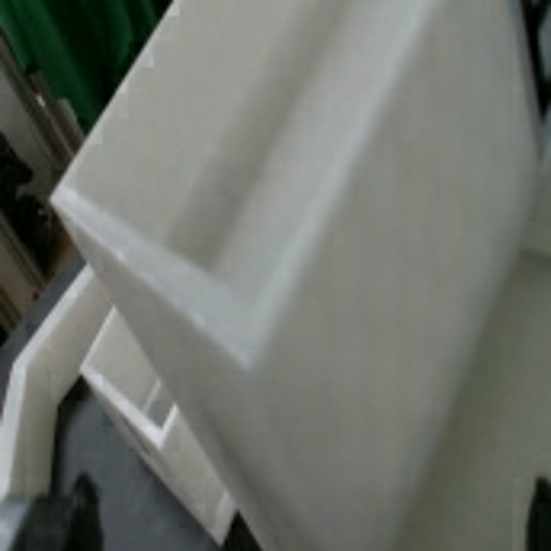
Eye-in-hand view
what is distance of the surface at (x=482, y=405) to the camera
Answer in cm. Just the number.
17.9
The surface at (x=171, y=526) or the surface at (x=421, y=232), farther from camera?
surface at (x=171, y=526)
Between the surface at (x=27, y=331) and the surface at (x=14, y=225), which is nearer the lens?
surface at (x=27, y=331)
Between the surface at (x=546, y=293) and the surface at (x=46, y=107), which is at greater depth?
surface at (x=46, y=107)
In three-dimensional space, how far apart are the surface at (x=171, y=526) and the surface at (x=14, y=225)? Answer in cm. Just the number.
314.1
Using depth, how far is the surface at (x=27, y=331) from the surface at (x=546, y=293)? Answer in cm. Just the number.
48.5
